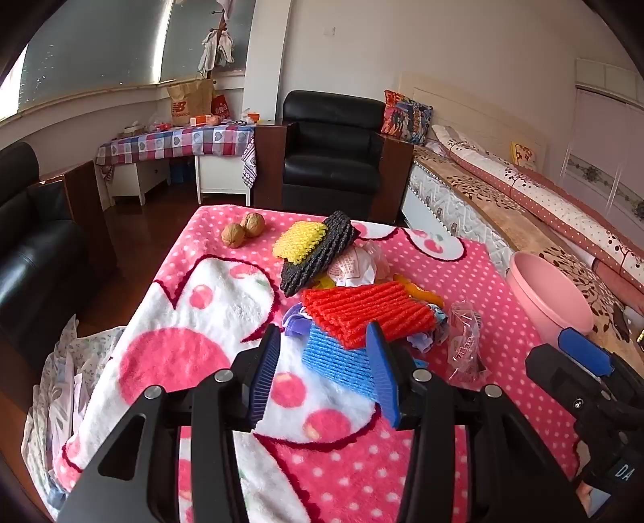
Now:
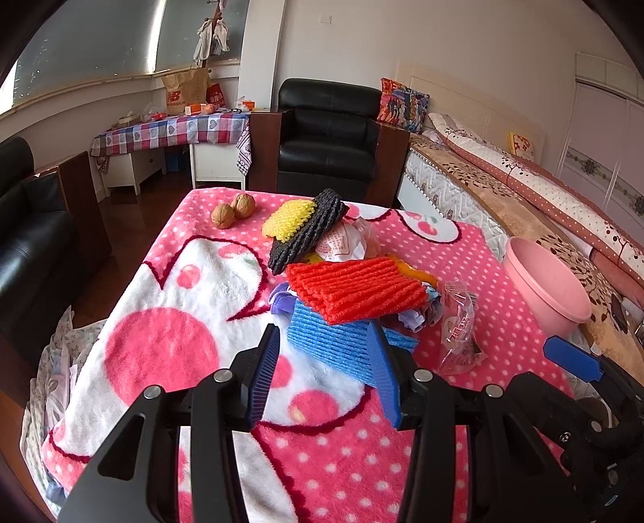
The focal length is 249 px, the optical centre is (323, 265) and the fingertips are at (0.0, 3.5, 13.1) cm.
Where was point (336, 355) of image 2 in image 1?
[349, 376]
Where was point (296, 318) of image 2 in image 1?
[312, 341]
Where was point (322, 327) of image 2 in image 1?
[337, 350]
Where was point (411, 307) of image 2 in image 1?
[421, 330]
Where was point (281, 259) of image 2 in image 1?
[293, 282]
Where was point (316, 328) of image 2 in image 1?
[331, 351]
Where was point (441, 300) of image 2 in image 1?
[448, 321]
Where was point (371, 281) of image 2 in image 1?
[383, 307]
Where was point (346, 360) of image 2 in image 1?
[359, 380]
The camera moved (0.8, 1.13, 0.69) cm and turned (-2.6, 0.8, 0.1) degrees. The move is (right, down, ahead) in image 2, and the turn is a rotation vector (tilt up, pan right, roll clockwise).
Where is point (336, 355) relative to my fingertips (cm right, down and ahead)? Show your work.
Same point in image 1: (349, 376)
Lens distortion: small
Corrected for the turn = (349, 376) rotated by (2.6, -0.8, -0.1) degrees = (345, 363)
Parallax in x = 345 − 336 = 9 px, too small to triangulate
Depth ≈ 17.2 cm
Right of the camera ≈ 1.0 cm
Down from the camera ≈ 6.6 cm
From the fingertips = (right, down, depth) − fingertips = (1.0, 6.6, 17.2) − (0.0, 3.5, 13.1) = (1.0, 3.1, 4.1) cm
Between the fingers? no
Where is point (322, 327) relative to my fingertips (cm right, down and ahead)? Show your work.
Same point in image 1: (337, 350)
Lens distortion: too large to triangulate
Depth ≈ 16.9 cm
Right of the camera = (x − centre x) × depth / focal length = (322 − 323) × 16.9 / 249 = -0.1 cm
Down from the camera = (y − centre y) × depth / focal length = (327 − 265) × 16.9 / 249 = 4.2 cm
From the fingertips = (right, down, depth) − fingertips = (-0.1, 4.2, 16.9) − (0.0, 3.5, 13.1) = (-0.1, 0.7, 3.8) cm
Between the fingers? no
